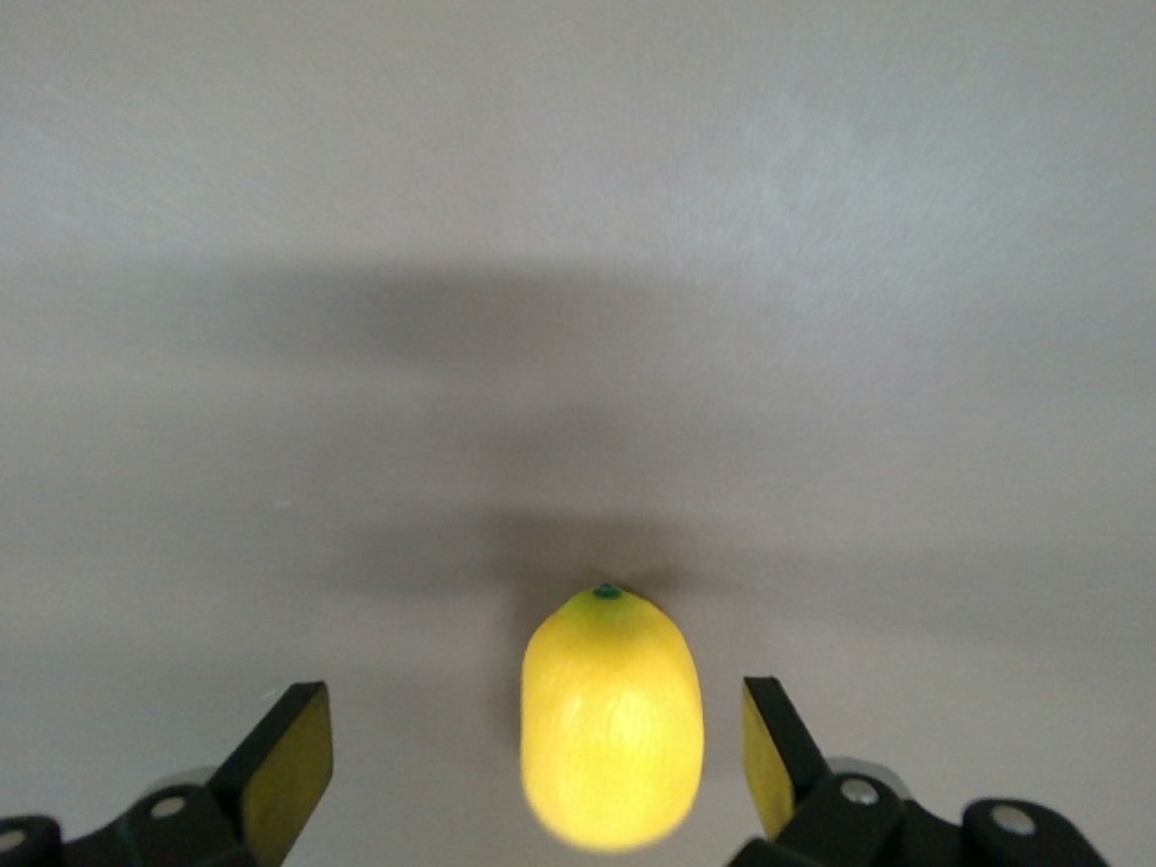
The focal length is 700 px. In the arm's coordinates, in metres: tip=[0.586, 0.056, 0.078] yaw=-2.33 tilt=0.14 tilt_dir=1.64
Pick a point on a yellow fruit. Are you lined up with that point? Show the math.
Yellow fruit: pixel (611, 699)
Where the gripper would land: (572, 551)
Offset right in the picture ≈ 0.016 m
Offset up in the picture ≈ -0.024 m
Picture right, in the arm's axes = (cos(yaw), sin(yaw)) = (cos(-2.33), sin(-2.33)) = (-0.688, -0.725)
Picture up, in the arm's axes = (-sin(yaw), cos(yaw)) = (0.725, -0.688)
Move = offset right × picture right + offset up × picture up = 0.016 × (-0.688, -0.725) + (-0.024) × (0.725, -0.688) = (-0.028, 0.005) m
New position = tip + move = (0.586, 0.056) + (-0.028, 0.005) = (0.558, 0.061) m
Length of the move = √((-0.028)² + 0.005²) = 0.028 m
Lined up (within 0.02 m)? 0.028 ≥ 0.02, so no
